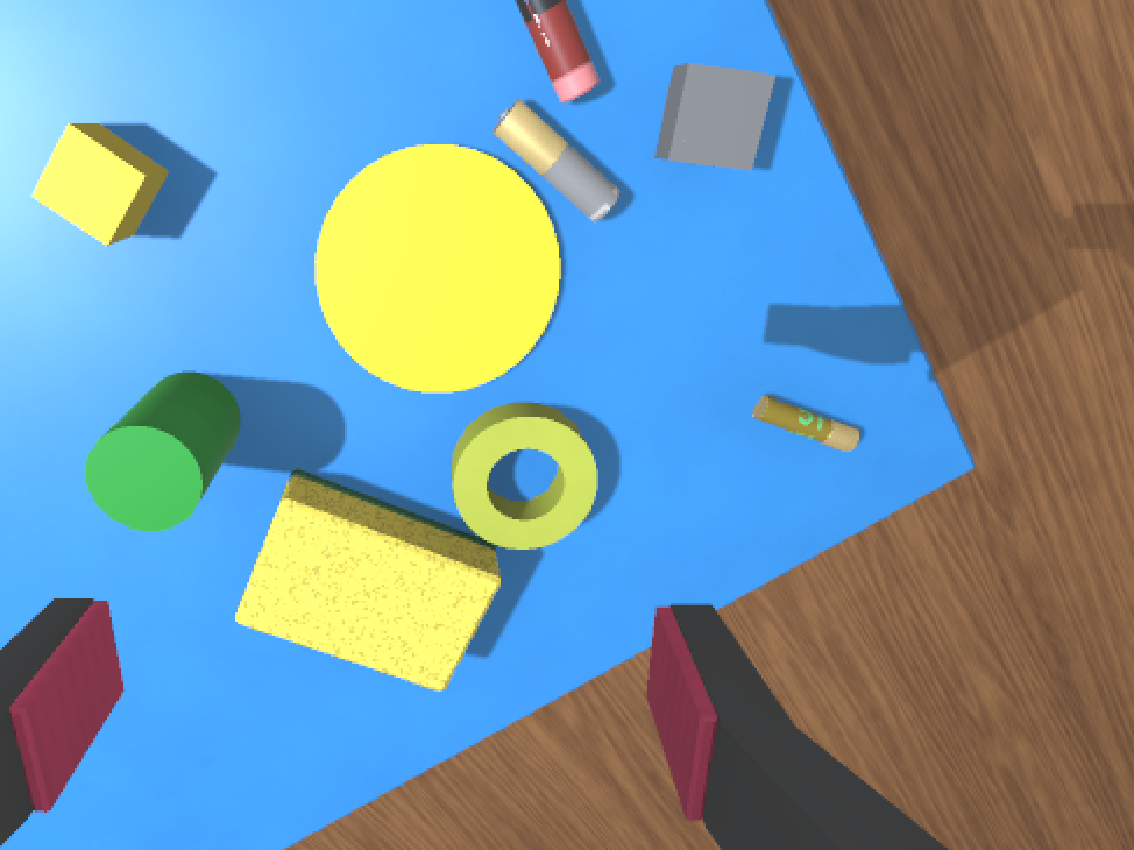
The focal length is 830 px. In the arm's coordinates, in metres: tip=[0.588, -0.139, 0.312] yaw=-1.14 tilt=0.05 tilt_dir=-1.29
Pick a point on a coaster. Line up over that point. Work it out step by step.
Coaster: pixel (436, 268)
Spot straight below the gripper: (408, 293)
Gap right in the picture: about 0.011 m
Gap up in the picture: about 0.009 m
Picture right, in the arm's axes = (cos(yaw), sin(yaw)) = (cos(-1.14), sin(-1.14)) = (0.418, -0.909)
Picture up, in the arm's axes = (-sin(yaw), cos(yaw)) = (0.909, 0.418)
Move = gap right * picture right + gap up * picture up = 0.011 * (0.418, -0.909) + 0.009 * (0.909, 0.418) = (0.013, -0.006) m
New position = tip + move = (0.588, -0.139) + (0.013, -0.006) = (0.601, -0.145) m
Distance to move = sqrt(0.013^2 + (-0.006)^2) = 0.014 m
Already lined up (within 0.02 m)? 0.014 < 0.02, so yes
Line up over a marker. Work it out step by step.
Marker: pixel (541, 1)
Spot straight below the gripper: (408, 293)
Gap right in the picture: about 0.046 m
Gap up in the picture: about 0.099 m
Picture right, in the arm's axes = (cos(yaw), sin(yaw)) = (cos(-1.14), sin(-1.14)) = (0.418, -0.909)
Picture up, in the arm's axes = (-sin(yaw), cos(yaw)) = (0.909, 0.418)
Move = gap right * picture right + gap up * picture up = 0.046 * (0.418, -0.909) + 0.099 * (0.909, 0.418) = (0.109, 0.000) m
New position = tip + move = (0.588, -0.139) + (0.109, 0.000) = (0.697, -0.139) m
Distance to move = sqrt(0.109^2 + 0.000^2) = 0.109 m
Already lined up (within 0.02 m)? 0.109 >= 0.02, so no
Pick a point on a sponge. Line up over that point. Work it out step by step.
Sponge: pixel (369, 583)
Spot straight below the gripper: (408, 293)
Gap right in the picture: about -0.019 m
Gap up in the picture: about -0.112 m
Picture right, in the arm's axes = (cos(yaw), sin(yaw)) = (cos(-1.14), sin(-1.14)) = (0.418, -0.909)
Picture up, in the arm's axes = (-sin(yaw), cos(yaw)) = (0.909, 0.418)
Move = gap right * picture right + gap up * picture up = -0.019 * (0.418, -0.909) + (-0.112) * (0.909, 0.418) = (-0.110, -0.030) m
New position = tip + move = (0.588, -0.139) + (-0.110, -0.030) = (0.478, -0.169) m
Distance to move = sqrt((-0.110)^2 + (-0.030)^2) = 0.114 m
Already lined up (within 0.02 m)? 0.114 >= 0.02, so no
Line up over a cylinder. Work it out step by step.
Cylinder: pixel (164, 452)
Spot straight below the gripper: (408, 293)
Gap right in the picture: about -0.083 m
Gap up in the picture: about -0.041 m
Picture right, in the arm's axes = (cos(yaw), sin(yaw)) = (cos(-1.14), sin(-1.14)) = (0.418, -0.909)
Picture up, in the arm's axes = (-sin(yaw), cos(yaw)) = (0.909, 0.418)
Move = gap right * picture right + gap up * picture up = -0.083 * (0.418, -0.909) + (-0.041) * (0.909, 0.418) = (-0.072, 0.058) m
New position = tip + move = (0.588, -0.139) + (-0.072, 0.058) = (0.516, -0.081) m
Distance to move = sqrt((-0.072)^2 + 0.058^2) = 0.092 m
Already lined up (within 0.02 m)? 0.092 >= 0.02, so no
